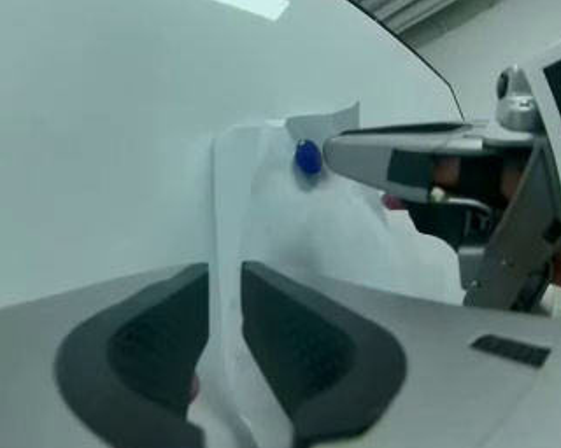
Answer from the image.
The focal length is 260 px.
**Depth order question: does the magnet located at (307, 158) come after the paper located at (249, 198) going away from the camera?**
yes

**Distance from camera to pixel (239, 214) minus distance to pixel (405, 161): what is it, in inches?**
1.3 inches

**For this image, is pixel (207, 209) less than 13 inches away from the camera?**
yes

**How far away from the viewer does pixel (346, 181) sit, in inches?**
9.7 inches

